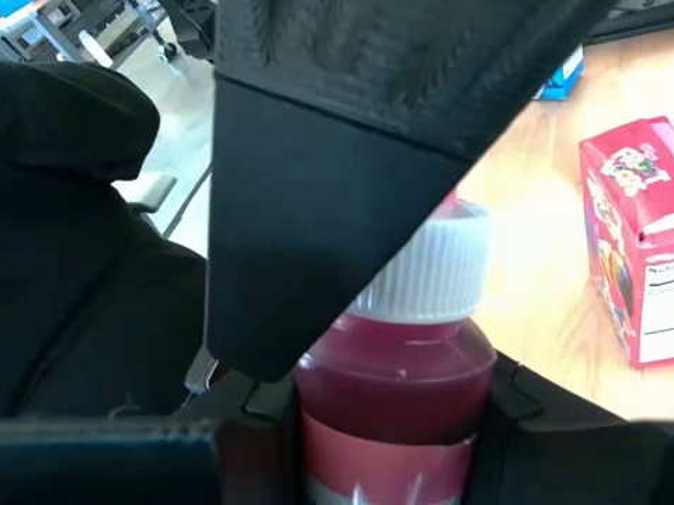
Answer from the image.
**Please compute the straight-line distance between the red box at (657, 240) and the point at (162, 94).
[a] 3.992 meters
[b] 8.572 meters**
[a] 3.992 meters

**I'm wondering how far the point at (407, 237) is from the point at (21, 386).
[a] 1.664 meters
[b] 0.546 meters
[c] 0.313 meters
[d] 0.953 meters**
[b] 0.546 meters

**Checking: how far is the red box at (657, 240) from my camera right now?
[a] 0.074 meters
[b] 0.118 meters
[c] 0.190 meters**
[c] 0.190 meters

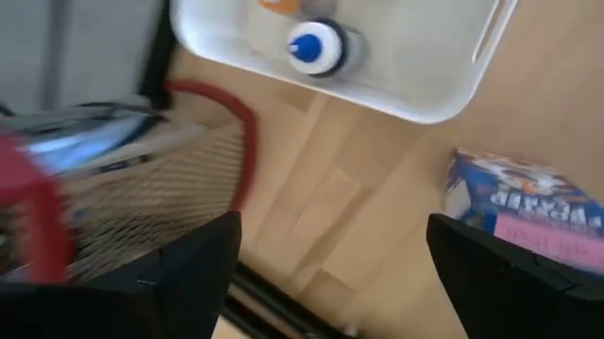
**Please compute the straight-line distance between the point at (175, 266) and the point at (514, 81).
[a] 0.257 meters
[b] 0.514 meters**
[a] 0.257 meters

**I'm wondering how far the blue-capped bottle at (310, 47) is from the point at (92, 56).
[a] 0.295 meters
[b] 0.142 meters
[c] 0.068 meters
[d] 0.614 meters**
[a] 0.295 meters

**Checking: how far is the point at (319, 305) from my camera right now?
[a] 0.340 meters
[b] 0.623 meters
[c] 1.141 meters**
[a] 0.340 meters

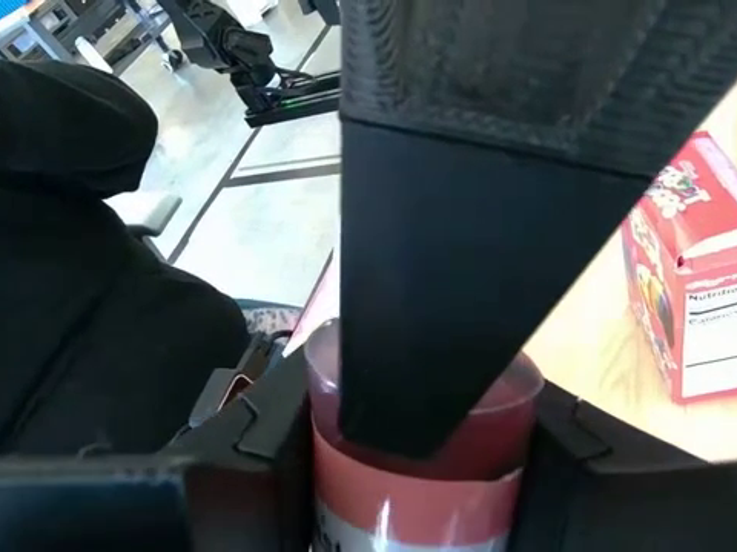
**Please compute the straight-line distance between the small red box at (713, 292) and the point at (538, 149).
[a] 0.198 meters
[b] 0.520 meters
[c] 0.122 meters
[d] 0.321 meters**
[a] 0.198 meters

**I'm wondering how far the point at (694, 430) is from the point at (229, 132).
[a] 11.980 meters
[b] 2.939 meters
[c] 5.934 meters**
[b] 2.939 meters

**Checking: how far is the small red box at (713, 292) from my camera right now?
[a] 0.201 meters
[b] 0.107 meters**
[a] 0.201 meters

